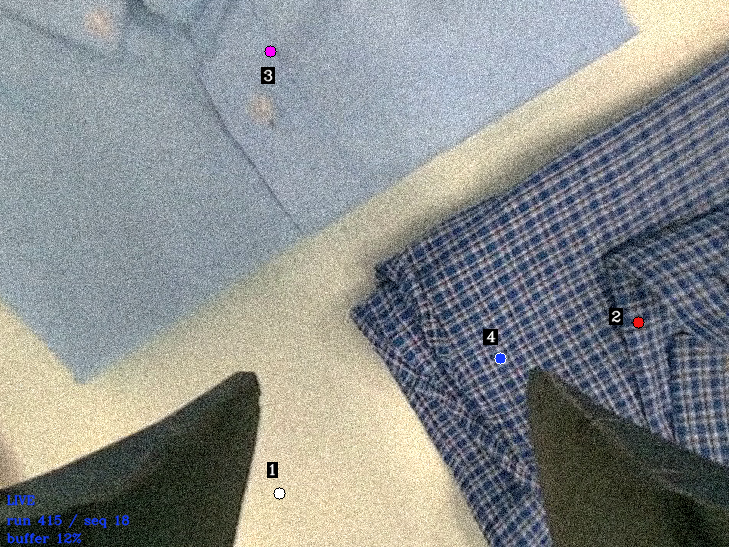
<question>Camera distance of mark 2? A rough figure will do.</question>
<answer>23 centimeters</answer>
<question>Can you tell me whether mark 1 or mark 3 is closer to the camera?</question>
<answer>Mark 3</answer>
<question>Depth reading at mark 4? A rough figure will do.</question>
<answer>24 centimeters</answer>
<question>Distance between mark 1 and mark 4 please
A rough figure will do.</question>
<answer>12 centimeters</answer>
